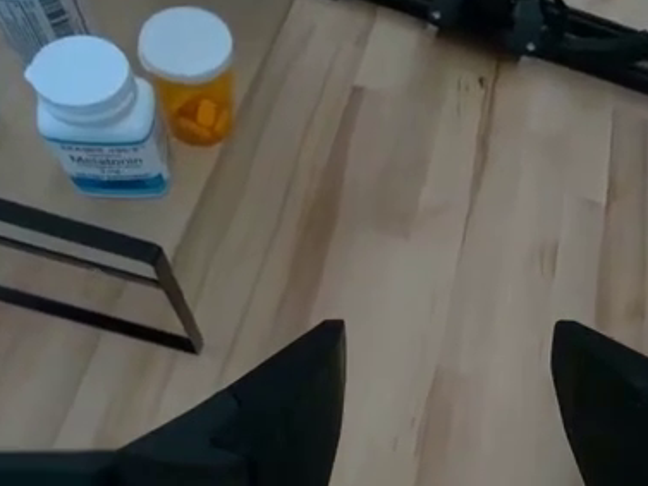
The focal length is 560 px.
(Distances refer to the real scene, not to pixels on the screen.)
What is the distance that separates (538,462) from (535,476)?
1.1 centimetres

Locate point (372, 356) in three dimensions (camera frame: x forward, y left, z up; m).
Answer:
(0.451, -0.040, -0.092)

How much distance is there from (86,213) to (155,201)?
35 millimetres

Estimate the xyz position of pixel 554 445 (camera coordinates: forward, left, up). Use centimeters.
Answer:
(42.9, -18.8, -16.7)

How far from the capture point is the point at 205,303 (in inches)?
18.11

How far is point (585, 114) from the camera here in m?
0.58

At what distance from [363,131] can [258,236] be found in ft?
0.49

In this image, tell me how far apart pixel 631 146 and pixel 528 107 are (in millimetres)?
122

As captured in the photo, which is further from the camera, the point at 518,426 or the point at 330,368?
the point at 518,426

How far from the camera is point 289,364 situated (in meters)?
0.08

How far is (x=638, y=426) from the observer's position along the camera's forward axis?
0.227 ft

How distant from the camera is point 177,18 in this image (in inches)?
11.83

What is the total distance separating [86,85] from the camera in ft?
0.84

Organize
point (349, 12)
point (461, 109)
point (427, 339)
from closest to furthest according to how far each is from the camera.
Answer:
point (427, 339), point (461, 109), point (349, 12)

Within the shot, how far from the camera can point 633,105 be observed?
0.59 metres

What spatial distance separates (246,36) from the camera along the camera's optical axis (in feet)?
1.26

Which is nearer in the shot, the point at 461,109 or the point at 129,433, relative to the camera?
the point at 129,433

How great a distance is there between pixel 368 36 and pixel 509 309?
0.32 m

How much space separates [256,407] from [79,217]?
28.0cm

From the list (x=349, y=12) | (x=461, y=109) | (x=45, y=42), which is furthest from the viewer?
(x=349, y=12)

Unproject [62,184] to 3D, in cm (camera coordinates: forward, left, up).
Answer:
(32.8, 14.1, 3.2)

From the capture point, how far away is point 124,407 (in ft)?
1.39

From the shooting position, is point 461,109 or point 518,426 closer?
point 518,426
